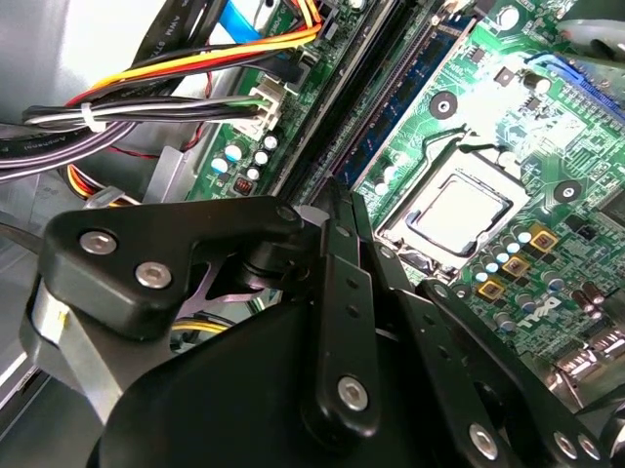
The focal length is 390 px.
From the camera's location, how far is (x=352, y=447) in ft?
0.20

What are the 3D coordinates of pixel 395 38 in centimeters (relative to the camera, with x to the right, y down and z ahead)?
(3.4, -7.7, 15.3)

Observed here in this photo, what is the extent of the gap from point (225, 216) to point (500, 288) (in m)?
0.17

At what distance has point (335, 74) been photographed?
0.526 ft

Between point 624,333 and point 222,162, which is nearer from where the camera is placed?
point 222,162

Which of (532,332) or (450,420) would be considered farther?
(532,332)

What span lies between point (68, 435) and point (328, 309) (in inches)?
8.00

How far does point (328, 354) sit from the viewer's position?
0.227ft

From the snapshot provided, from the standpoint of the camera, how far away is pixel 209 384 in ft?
0.20

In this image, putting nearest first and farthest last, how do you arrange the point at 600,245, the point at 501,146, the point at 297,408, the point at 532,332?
the point at 297,408
the point at 501,146
the point at 600,245
the point at 532,332

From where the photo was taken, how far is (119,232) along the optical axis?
0.257ft

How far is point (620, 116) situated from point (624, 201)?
0.142 ft

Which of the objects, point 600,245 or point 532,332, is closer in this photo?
point 600,245

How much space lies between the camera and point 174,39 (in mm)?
117

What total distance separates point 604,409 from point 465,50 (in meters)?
0.18

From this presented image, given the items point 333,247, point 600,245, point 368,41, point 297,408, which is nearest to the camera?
point 297,408

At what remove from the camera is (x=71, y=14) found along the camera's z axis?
0.18 m

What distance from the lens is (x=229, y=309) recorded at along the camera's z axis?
0.22 meters

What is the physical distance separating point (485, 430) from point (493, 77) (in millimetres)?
144

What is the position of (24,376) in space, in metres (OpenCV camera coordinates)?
(-0.125, 0.064, 0.167)

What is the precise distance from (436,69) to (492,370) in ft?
0.39

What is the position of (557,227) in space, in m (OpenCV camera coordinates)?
(0.125, -0.002, 0.194)

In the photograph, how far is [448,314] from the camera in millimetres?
111
